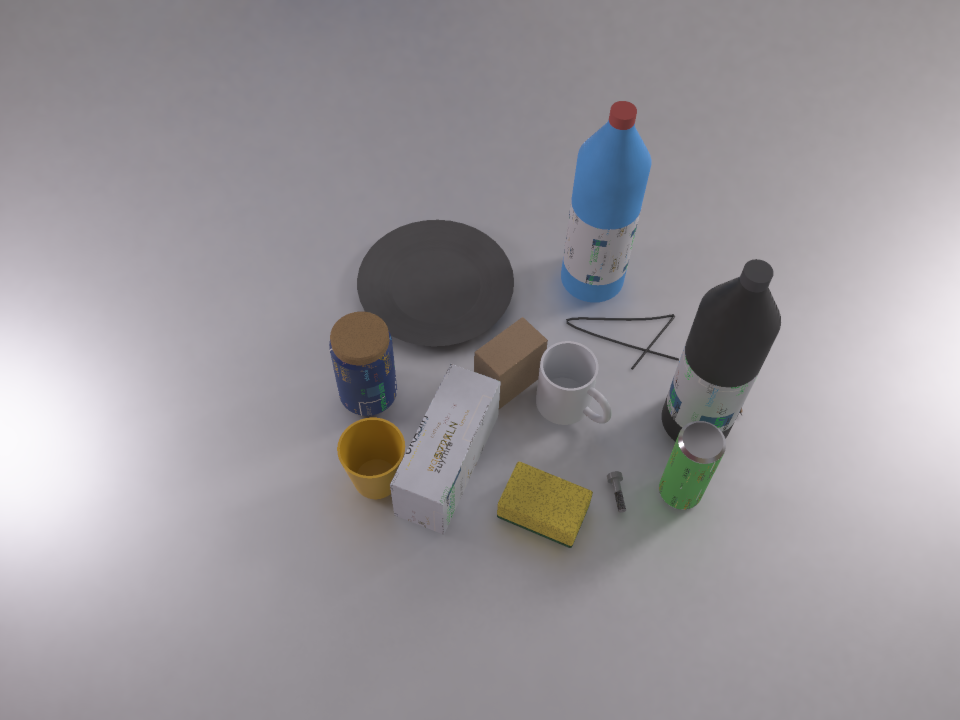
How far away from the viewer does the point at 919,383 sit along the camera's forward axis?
129.3 cm

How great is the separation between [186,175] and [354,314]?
0.462 meters

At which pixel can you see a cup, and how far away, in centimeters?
[371,455], 120.9 centimeters

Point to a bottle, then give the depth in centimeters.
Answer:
(605, 207), 118.7 centimeters

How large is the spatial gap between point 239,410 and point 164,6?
2.637 feet

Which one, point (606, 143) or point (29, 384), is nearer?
point (606, 143)

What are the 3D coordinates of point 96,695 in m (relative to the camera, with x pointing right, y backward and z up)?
(-0.413, -1.066, -0.361)

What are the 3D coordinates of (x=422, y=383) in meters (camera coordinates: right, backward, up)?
(-0.074, -1.280, -0.030)

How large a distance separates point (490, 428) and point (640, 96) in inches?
25.60

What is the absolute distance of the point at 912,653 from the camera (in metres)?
1.105

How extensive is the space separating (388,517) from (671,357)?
42.7 cm

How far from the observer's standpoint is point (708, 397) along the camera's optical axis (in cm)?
112.9

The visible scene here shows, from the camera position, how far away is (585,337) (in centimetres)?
132.2

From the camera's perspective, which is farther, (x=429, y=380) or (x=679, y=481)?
(x=429, y=380)

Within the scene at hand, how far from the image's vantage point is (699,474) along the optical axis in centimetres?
110.5

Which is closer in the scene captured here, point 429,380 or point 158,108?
point 429,380

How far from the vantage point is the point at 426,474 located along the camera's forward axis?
3.657 ft

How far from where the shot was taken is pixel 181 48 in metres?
1.606

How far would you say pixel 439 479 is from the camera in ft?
3.647
